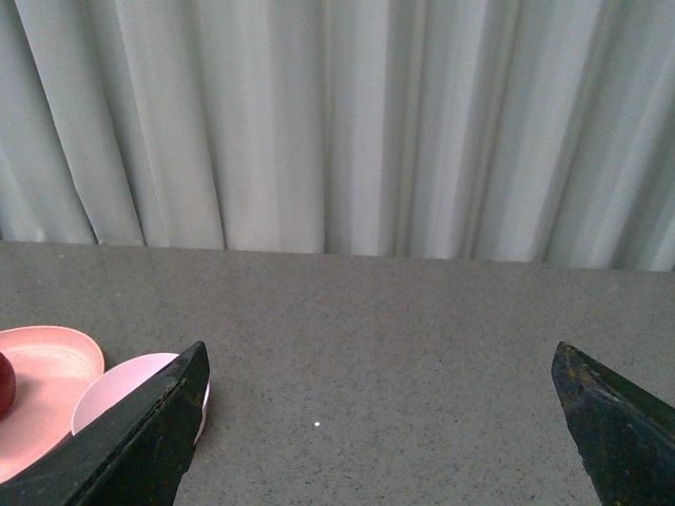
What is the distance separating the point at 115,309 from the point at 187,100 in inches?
12.31

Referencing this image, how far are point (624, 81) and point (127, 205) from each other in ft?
2.57

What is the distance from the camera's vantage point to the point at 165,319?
569 millimetres

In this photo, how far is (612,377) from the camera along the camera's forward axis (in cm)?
8.5

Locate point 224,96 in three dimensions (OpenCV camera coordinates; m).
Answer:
(-0.166, -0.236, 0.609)

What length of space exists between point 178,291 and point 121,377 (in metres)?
0.21

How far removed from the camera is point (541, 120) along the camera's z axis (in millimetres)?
608

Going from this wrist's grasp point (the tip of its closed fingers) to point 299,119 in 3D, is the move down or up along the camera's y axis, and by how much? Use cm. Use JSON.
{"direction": "up", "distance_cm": 22.5}

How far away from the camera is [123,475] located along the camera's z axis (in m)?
0.07

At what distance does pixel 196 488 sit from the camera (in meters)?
0.37

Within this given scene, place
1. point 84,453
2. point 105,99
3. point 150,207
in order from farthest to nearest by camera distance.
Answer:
point 150,207 > point 105,99 > point 84,453

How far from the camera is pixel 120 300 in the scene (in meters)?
0.60

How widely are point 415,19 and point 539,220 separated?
36.6cm

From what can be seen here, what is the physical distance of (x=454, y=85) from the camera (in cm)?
59.9

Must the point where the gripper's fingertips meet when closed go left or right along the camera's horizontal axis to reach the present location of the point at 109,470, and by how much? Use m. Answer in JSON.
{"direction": "left", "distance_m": 0.043}

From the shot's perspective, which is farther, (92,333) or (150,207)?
(150,207)

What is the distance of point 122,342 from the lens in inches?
20.91

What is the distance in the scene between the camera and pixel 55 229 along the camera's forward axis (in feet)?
2.39

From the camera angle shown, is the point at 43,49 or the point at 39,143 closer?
the point at 43,49

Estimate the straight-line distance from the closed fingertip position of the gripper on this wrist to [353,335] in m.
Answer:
0.45

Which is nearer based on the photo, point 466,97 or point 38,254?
point 466,97

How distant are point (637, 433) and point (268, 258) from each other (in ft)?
2.14

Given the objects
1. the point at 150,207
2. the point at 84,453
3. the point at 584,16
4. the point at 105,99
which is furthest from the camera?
the point at 150,207

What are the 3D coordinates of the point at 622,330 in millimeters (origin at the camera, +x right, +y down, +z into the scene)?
(378, 96, 552)

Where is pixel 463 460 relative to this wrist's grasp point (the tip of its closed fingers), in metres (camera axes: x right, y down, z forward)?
(0.109, 0.167, 0.290)

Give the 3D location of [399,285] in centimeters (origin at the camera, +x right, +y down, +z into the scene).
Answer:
(9.2, 4.1, 63.8)

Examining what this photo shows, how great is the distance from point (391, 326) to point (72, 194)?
0.57 metres
